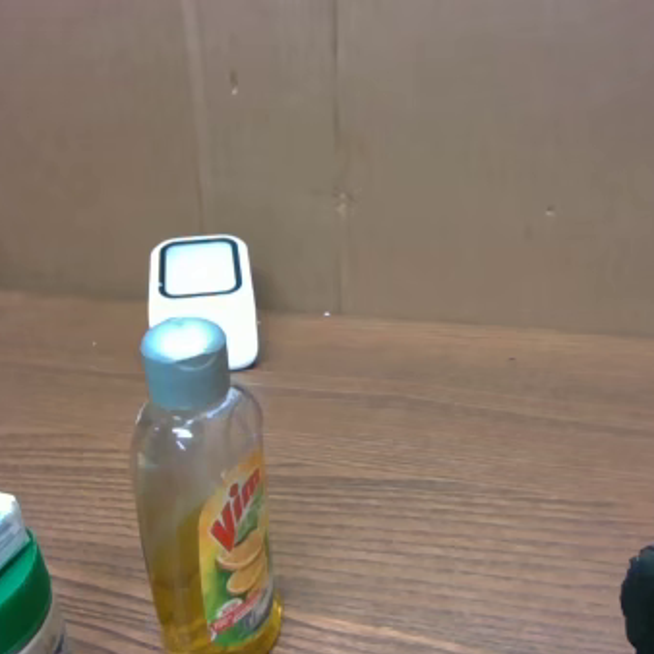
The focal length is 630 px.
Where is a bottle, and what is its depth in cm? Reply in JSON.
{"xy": [200, 475], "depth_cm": 23.4}
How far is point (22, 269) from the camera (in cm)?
74.8
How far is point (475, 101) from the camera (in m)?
0.540
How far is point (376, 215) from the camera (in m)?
0.605
